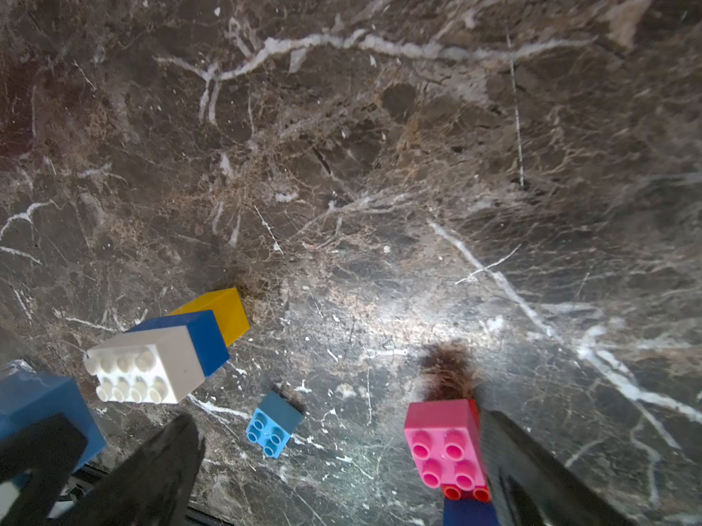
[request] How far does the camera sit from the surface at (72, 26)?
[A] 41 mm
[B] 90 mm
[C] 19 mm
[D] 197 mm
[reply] D
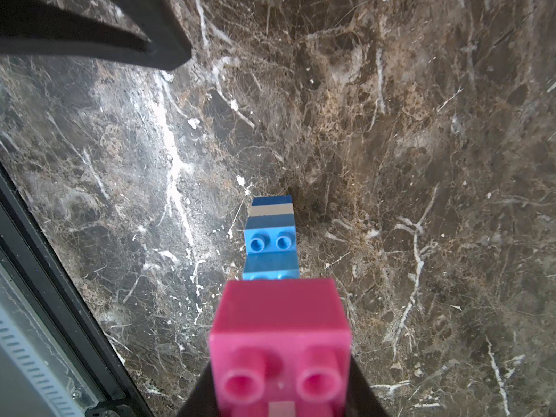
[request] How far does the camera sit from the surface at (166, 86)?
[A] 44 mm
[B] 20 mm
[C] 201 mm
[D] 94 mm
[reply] C
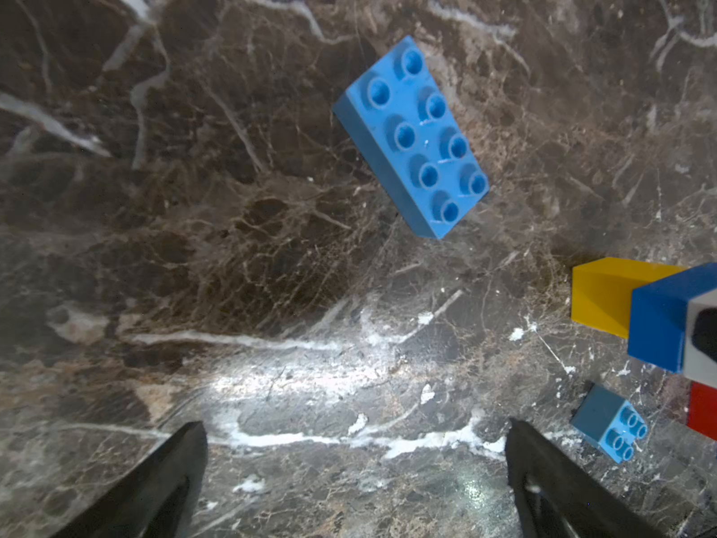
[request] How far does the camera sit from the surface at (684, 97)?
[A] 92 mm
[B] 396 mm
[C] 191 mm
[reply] C
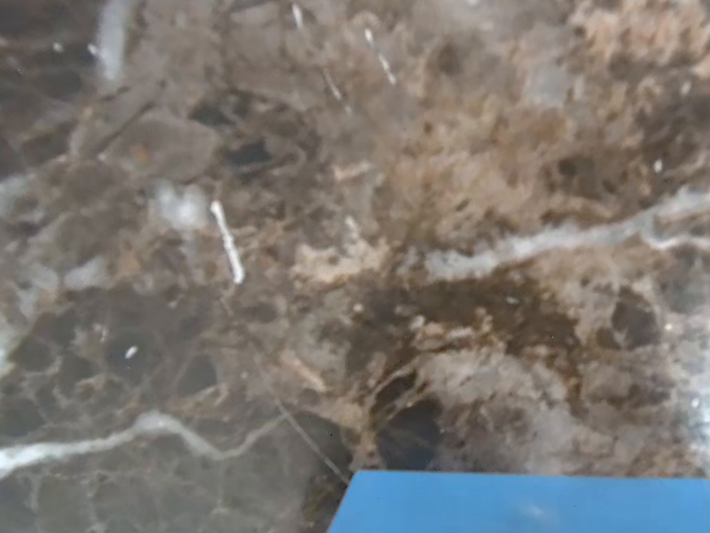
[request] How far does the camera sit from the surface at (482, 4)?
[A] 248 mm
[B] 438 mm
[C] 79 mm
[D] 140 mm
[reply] C
